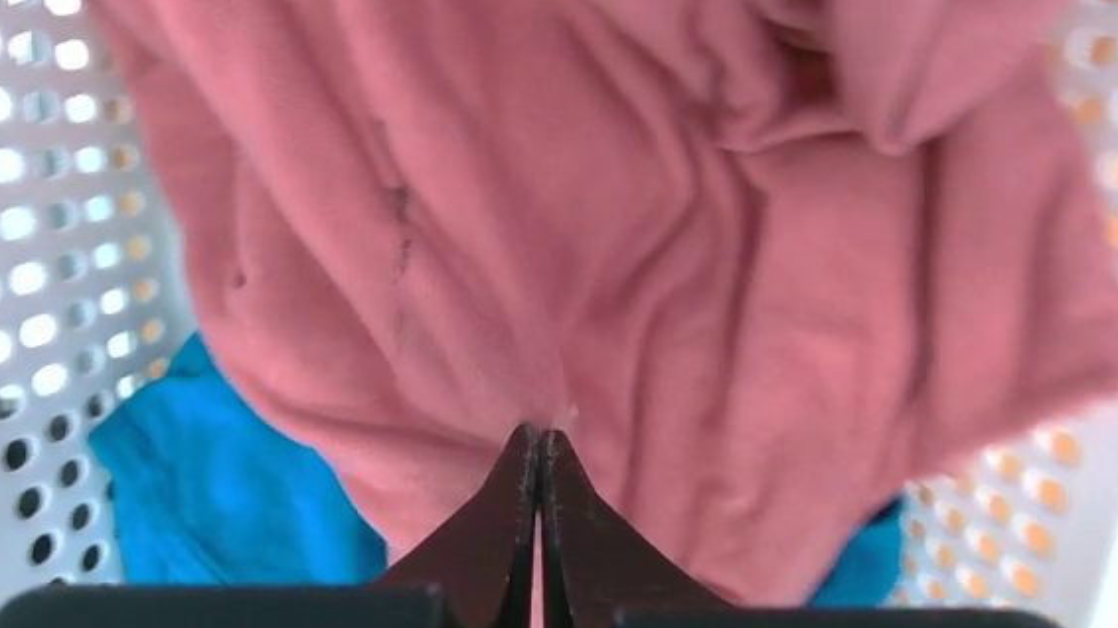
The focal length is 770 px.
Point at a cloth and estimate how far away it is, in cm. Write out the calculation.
Pixel: (696, 176)
Edge pixels: (186, 237), (1101, 237)
Apparent size = 1101 - 186 = 915 px
Actual size ~ 19.3 cm
Distance = focal length * actual size / apparent size = 770 * 19.3 / 915 = 16.2 cm
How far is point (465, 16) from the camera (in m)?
0.155
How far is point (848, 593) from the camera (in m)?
0.210
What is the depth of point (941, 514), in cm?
20.3
